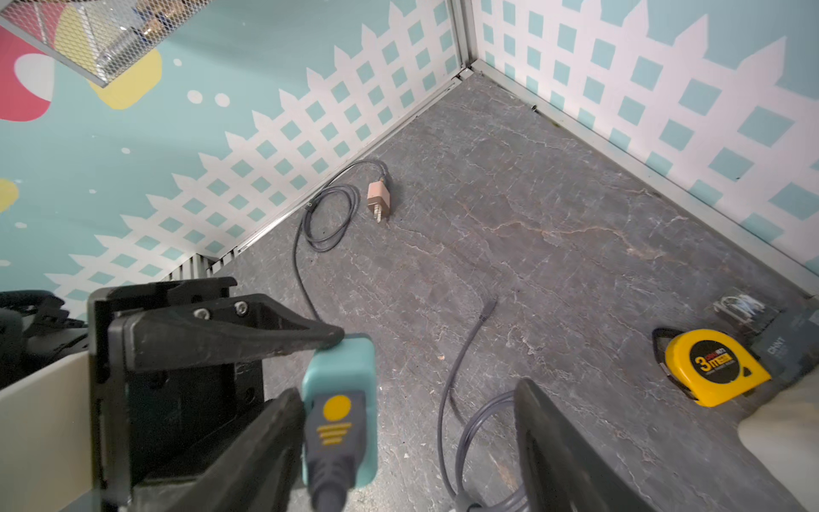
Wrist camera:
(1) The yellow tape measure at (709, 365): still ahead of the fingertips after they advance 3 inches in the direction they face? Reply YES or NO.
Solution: YES
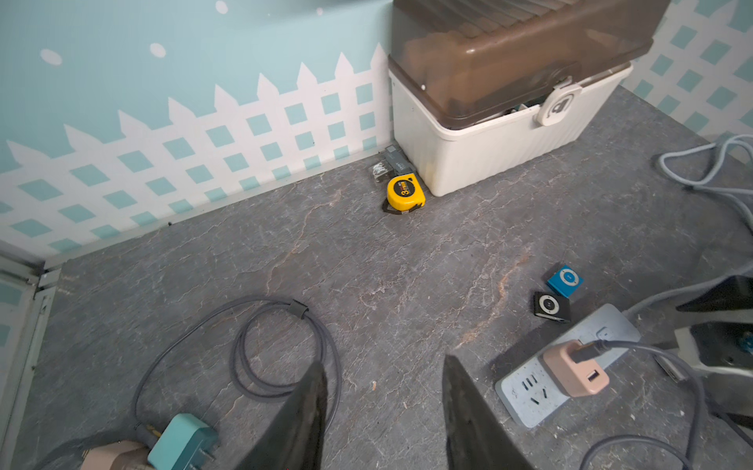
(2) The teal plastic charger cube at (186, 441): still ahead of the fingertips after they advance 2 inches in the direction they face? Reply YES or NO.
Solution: YES
